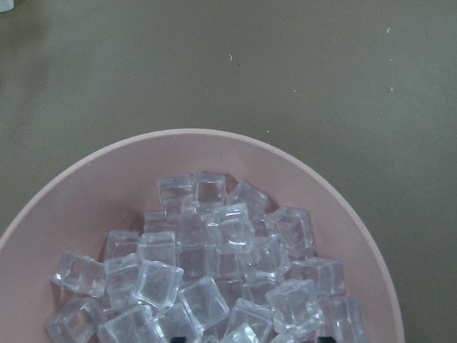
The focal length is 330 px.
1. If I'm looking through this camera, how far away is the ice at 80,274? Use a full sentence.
From the look of it, the ice at 80,274 is 20.2 cm from the camera.
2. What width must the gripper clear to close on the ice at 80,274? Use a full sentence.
The physical width of the ice at 80,274 comes out to 3.0 cm.
